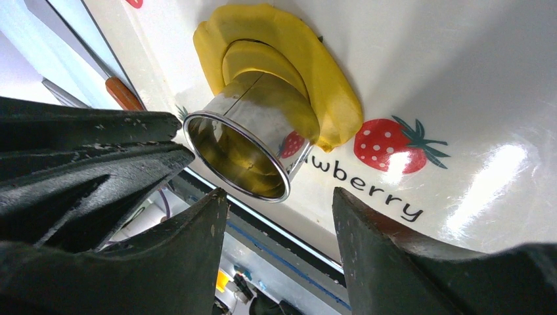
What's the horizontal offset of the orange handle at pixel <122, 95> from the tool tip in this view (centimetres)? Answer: 16.6cm left.
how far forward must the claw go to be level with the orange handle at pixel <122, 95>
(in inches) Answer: 6.2in.
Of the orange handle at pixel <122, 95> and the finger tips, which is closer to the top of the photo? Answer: The orange handle at pixel <122, 95>.
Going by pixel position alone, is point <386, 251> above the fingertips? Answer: No.
